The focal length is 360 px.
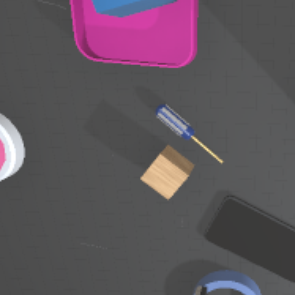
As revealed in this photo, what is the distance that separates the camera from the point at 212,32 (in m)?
0.398

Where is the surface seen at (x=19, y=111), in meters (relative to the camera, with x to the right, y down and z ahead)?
(-0.132, -0.036, 0.488)

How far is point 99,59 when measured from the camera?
0.419m

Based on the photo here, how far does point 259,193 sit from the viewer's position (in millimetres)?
428

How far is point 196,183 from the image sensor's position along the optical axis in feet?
1.472

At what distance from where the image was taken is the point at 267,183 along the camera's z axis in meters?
0.421

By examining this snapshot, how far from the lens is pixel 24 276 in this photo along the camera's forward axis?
0.561 metres

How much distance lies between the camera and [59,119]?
476 mm

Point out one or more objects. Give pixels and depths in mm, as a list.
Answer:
- phone (262, 240): 434 mm
- screwdriver (178, 125): 419 mm
- cube (167, 172): 413 mm
- tray (149, 25): 413 mm

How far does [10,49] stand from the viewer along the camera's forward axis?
46.9 cm
